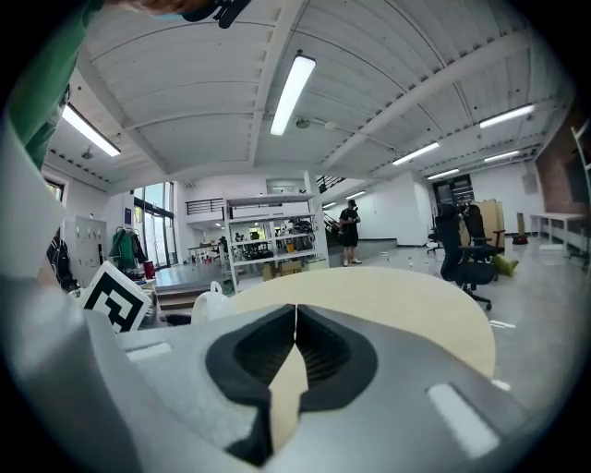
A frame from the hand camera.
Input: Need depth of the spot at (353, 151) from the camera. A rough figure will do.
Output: Estimated at 10 ft.
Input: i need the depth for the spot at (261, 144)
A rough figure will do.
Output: I'd estimate 8 ft.
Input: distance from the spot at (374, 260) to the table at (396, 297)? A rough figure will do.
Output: They're about 12 ft apart.
